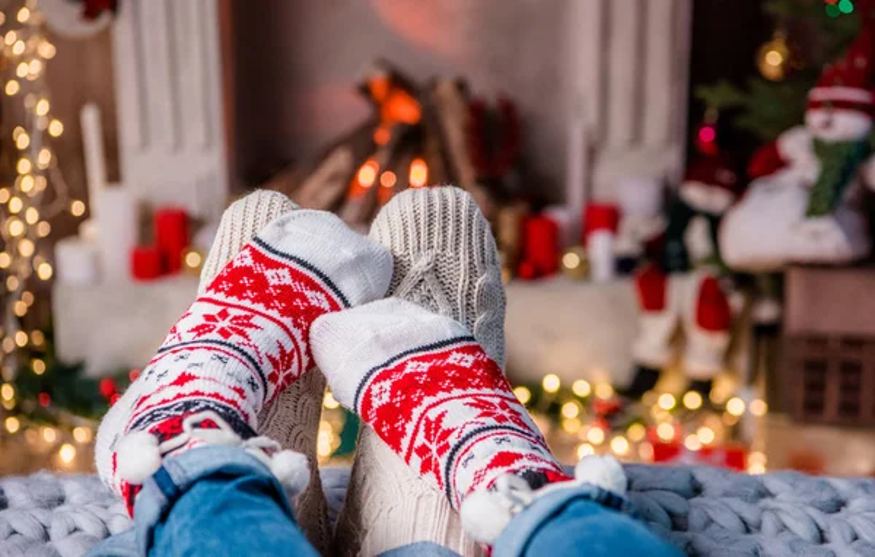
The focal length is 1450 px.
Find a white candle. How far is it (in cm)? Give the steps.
Pixel: (576, 169)
Opposite edges: (575, 236), (578, 110)
Apparent size = sqrt((578 - 575)**2 + (236 - 110)**2) = 126 px
True size ~ 22.1 cm
Depth = focal length * true size / apparent size = 1450 * 22.1 / 126 = 254.3 cm
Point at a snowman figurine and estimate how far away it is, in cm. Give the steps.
Pixel: (813, 178)
Opposite edges: (766, 271), (871, 26)
Apparent size = sqrt((871 - 766)**2 + (271 - 26)**2) = 267 px
True size ~ 38.7 cm
Depth = focal length * true size / apparent size = 1450 * 38.7 / 267 = 210.2 cm
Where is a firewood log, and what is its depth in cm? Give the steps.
Pixel: (458, 140)
Opposite edges: (441, 80), (487, 217)
Apparent size = sqrt((487 - 441)**2 + (217 - 80)**2) = 145 px
True size ~ 25.1 cm
Depth = focal length * true size / apparent size = 1450 * 25.1 / 145 = 251.0 cm
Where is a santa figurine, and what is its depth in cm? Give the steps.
Pixel: (686, 285)
Opposite edges: (648, 390), (709, 156)
Apparent size = sqrt((709 - 648)**2 + (390 - 156)**2) = 242 px
True size ~ 38.6 cm
Depth = focal length * true size / apparent size = 1450 * 38.6 / 242 = 231.3 cm
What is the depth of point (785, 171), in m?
2.19
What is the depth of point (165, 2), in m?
2.53
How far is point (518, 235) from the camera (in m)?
2.45
